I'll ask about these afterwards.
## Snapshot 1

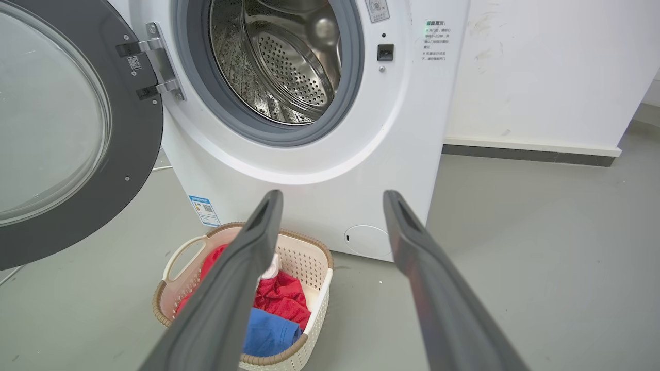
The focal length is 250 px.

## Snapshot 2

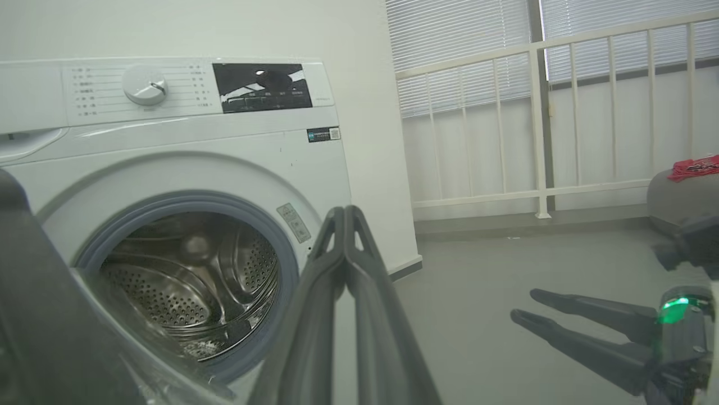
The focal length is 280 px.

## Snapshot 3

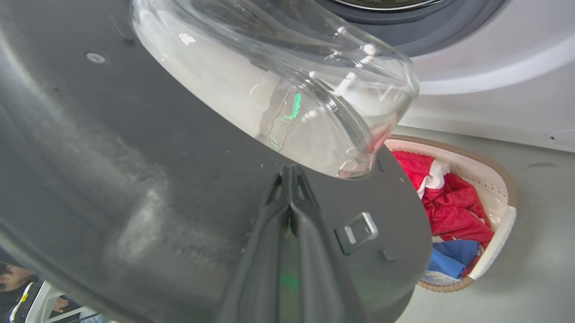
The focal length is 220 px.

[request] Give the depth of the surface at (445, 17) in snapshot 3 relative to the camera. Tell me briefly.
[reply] Approximately 24.4 cm.
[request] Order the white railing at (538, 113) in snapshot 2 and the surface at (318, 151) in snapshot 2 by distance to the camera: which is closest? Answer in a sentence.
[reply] The surface at (318, 151) in snapshot 2 is closer.
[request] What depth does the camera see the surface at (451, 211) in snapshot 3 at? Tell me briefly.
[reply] About 44.2 cm from the camera.
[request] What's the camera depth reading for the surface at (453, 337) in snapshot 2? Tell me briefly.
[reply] About 90.1 cm from the camera.
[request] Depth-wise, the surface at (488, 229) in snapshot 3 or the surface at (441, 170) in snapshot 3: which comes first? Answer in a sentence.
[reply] The surface at (488, 229) in snapshot 3 is nearer.
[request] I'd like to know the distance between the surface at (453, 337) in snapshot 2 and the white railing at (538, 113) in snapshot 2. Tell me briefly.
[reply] Approximately 144.0 cm.
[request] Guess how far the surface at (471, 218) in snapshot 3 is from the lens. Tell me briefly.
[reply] Maybe 41.3 cm.
